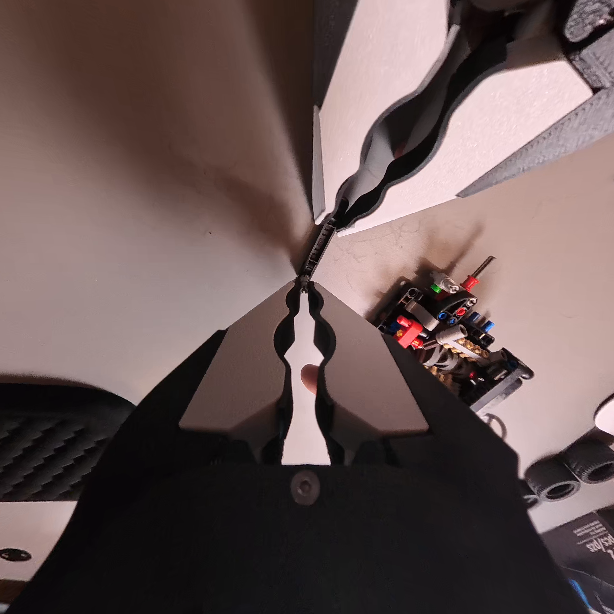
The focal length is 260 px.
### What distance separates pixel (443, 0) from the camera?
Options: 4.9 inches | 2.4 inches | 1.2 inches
2.4 inches

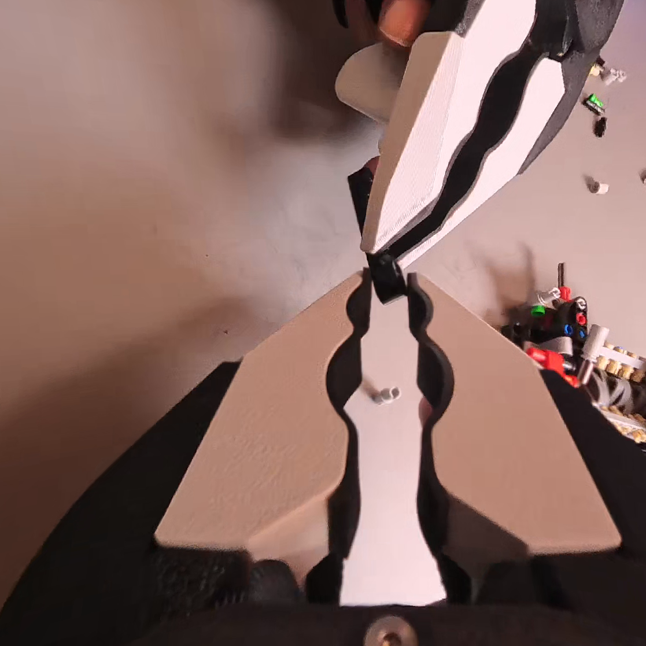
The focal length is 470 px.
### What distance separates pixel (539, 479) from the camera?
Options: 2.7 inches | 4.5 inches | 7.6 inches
2.7 inches

